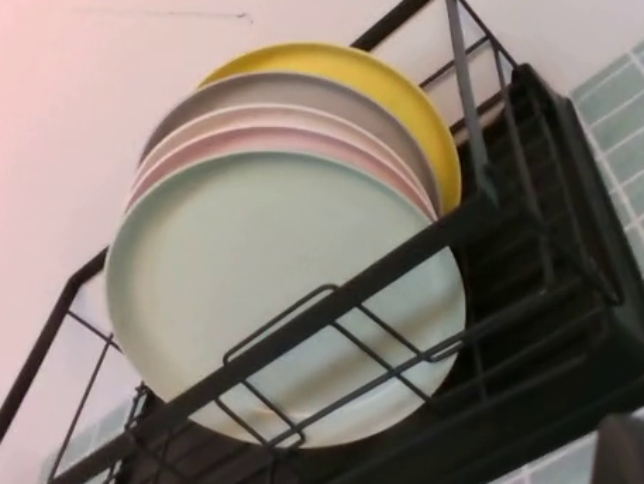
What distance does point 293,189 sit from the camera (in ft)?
1.344

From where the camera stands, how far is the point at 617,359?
35.0cm

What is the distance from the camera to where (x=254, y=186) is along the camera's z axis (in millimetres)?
412

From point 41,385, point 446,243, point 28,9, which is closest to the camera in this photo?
point 446,243

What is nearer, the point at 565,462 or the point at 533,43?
the point at 565,462

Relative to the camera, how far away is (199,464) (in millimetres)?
551

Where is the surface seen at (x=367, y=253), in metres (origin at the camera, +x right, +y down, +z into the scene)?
(0.022, 0.006, 0.424)

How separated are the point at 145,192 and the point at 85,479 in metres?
0.137

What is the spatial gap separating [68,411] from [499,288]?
43.6cm

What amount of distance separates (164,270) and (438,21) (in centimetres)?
24.0

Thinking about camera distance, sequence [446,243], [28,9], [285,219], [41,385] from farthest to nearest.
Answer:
[41,385] → [28,9] → [285,219] → [446,243]

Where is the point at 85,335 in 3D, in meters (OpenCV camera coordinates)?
(-0.188, 0.074, 0.675)

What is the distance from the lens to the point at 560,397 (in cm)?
36.1

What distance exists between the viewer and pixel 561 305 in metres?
0.394

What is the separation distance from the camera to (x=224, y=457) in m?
0.529

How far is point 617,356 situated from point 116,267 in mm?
246

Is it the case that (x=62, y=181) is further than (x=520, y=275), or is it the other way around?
(x=62, y=181)

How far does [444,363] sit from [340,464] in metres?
0.084

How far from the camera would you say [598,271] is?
1.254 feet

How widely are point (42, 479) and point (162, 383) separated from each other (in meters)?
0.347

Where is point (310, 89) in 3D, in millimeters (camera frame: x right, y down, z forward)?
(-6, -78, 435)

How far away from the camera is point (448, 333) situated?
411 mm

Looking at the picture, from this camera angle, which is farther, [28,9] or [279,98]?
[28,9]
